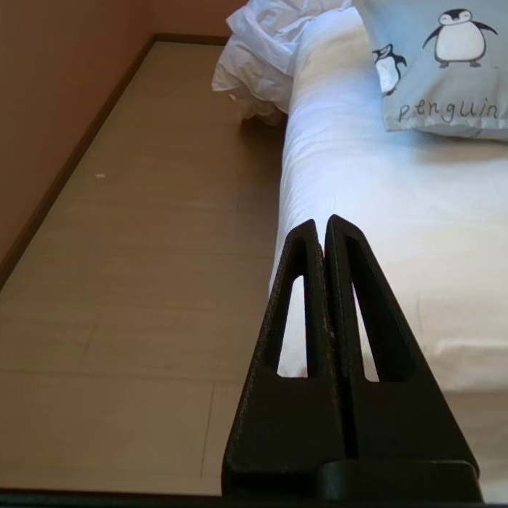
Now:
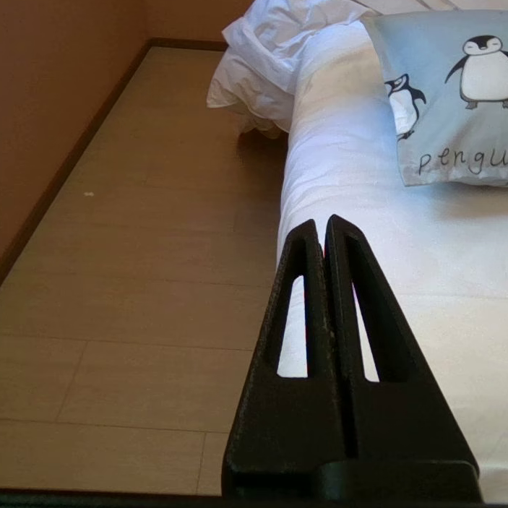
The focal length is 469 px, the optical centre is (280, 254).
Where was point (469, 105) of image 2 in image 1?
[442, 64]
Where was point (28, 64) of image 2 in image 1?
[45, 52]
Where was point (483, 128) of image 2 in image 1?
[454, 83]
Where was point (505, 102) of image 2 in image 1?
[472, 62]
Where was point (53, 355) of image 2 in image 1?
[72, 317]
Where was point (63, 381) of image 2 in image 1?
[82, 339]
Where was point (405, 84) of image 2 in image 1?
[390, 52]
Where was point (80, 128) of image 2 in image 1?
[91, 116]
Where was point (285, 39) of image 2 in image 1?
[284, 25]
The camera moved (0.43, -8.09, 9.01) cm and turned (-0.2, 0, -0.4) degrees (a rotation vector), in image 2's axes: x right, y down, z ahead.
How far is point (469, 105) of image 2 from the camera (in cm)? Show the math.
Same point in image 1: (442, 64)
Lens distortion: small
Without the rotation = (442, 64) rotated by (0.2, 0, 0.4) degrees = (444, 63)
Parallax in y = 63 - 105 = -42 px
Pixels from centre = 63 - 254 = -191 px
Depth = (focal length · move down - pixels from centre · move ahead) / parallax = (469 · (-8.09) - (-191) · 9.01) / (-42) = (-3794.21 - (-1720.91)) / (-42) = -2073.3 / (-42) = 49.4 cm
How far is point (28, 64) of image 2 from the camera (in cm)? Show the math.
Same point in image 1: (45, 52)
Lens distortion: small
Without the rotation = (45, 52) rotated by (0.2, 0, 0.4) degrees = (46, 48)
Parallax in x = 46 - 28 = 18 px
Pixels from centre = 46 - 280 = -234 px
Depth = (focal length · move right - pixels from centre · move ahead) / parallax = (469 · 0.43 - (-234) · 9.01) / 18 = (201.67 - (-2108.34)) / 18 = 2310.01 / 18 = 128.3 cm
